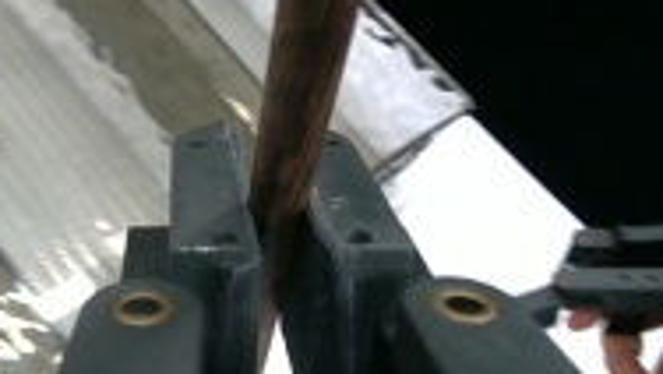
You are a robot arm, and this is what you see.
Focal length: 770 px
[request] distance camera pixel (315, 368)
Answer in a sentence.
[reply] The camera is separated from pixel (315, 368) by 0.087 metres.
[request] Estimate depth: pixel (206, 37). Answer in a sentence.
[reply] In camera coordinates, pixel (206, 37) has a depth of 0.388 metres.
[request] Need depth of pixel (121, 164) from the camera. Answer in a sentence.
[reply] The range from the camera to pixel (121, 164) is 0.399 metres.
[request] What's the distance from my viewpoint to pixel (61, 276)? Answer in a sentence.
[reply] Pixel (61, 276) has a depth from the camera of 0.337 metres.
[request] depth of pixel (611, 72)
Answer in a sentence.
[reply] Pixel (611, 72) lies at roughly 1.160 metres from the camera.
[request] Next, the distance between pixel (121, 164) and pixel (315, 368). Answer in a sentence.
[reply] The real-world distance between pixel (121, 164) and pixel (315, 368) is approximately 0.332 metres.
